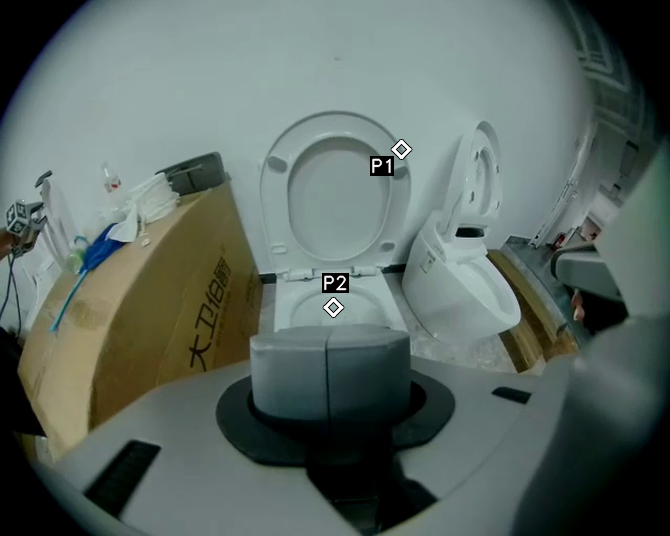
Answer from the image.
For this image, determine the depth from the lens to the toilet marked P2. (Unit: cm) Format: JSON {"answer_cm": 56.1}
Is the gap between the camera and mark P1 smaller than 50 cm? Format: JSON {"answer": true}
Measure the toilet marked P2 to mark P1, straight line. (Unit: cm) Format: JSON {"answer_cm": 51.4}
